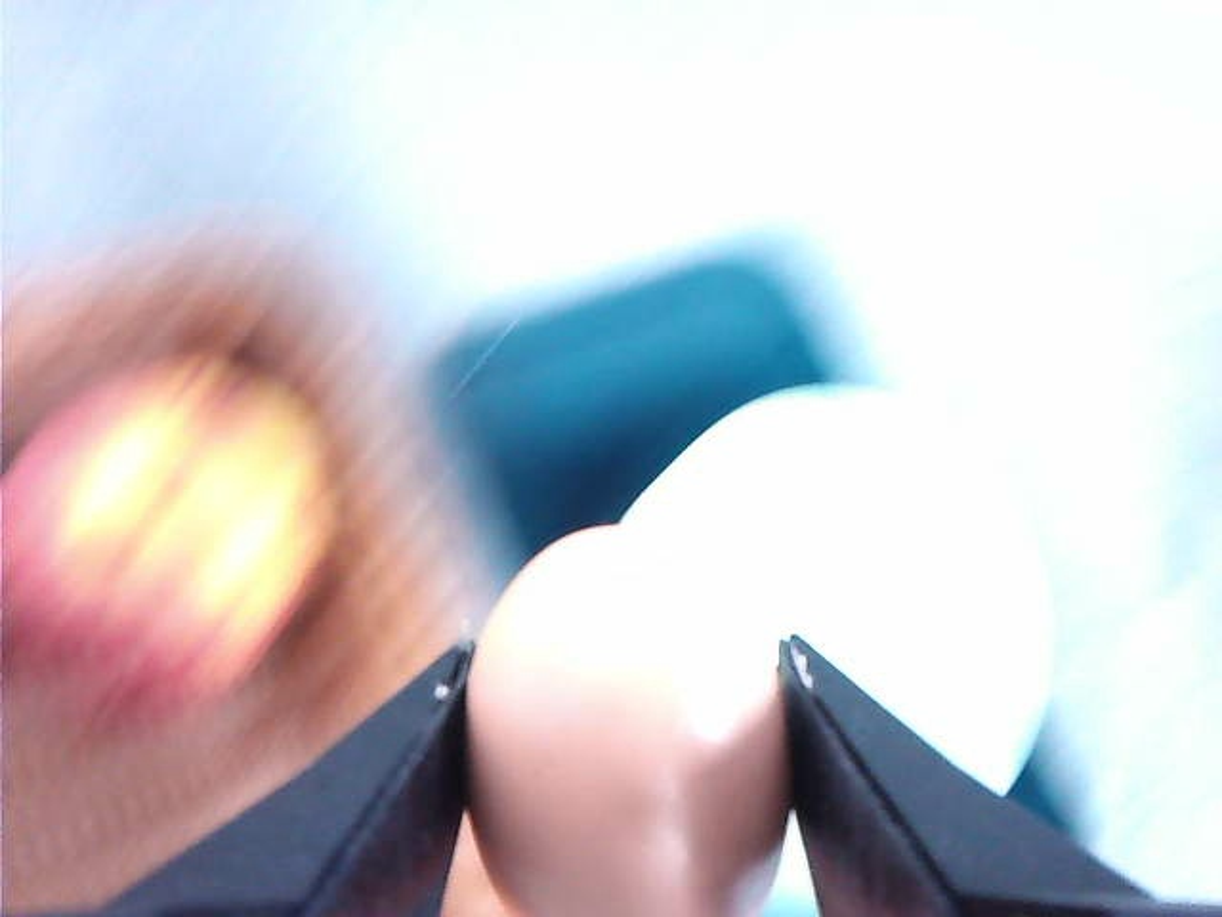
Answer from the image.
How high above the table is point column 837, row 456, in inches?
around 2.0 inches
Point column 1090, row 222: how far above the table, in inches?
around 0.0 inches
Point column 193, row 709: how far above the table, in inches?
around 1.0 inches
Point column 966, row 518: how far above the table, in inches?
around 1.7 inches
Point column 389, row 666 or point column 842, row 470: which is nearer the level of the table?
point column 389, row 666
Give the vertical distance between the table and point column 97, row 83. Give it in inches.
around 0.0 inches
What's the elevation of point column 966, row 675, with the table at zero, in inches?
around 1.6 inches
